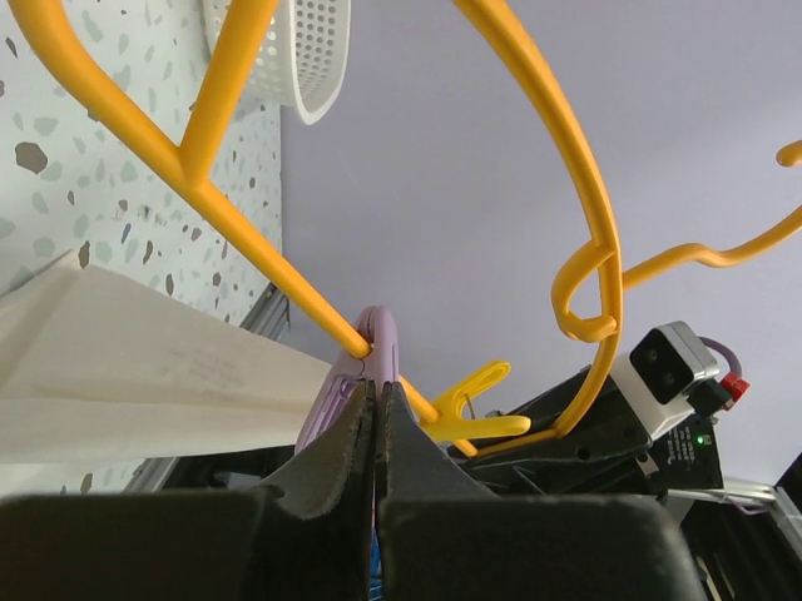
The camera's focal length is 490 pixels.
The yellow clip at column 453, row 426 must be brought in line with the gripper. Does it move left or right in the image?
Left.
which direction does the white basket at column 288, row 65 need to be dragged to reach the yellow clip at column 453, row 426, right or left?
Right.
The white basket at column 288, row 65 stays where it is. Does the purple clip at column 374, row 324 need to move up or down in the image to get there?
Up.
